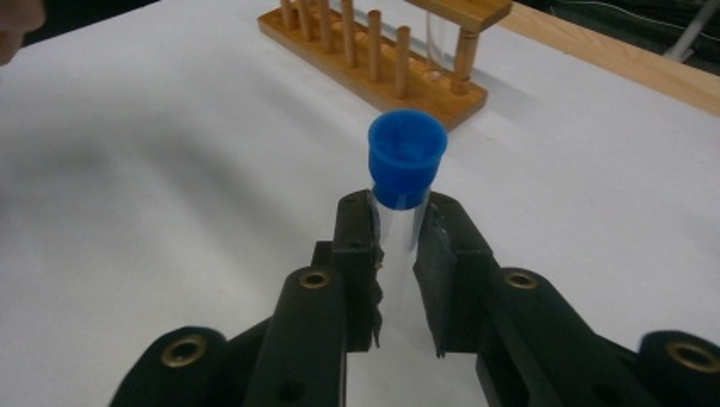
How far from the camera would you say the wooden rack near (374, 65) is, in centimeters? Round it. Roughly 29cm
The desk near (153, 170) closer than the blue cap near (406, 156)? No
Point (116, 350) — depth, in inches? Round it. Roughly 8in
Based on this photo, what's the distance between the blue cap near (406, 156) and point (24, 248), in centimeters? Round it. Roughly 28cm
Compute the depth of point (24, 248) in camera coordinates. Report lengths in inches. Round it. Roughly 9in
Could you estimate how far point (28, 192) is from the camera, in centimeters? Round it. Roughly 27cm
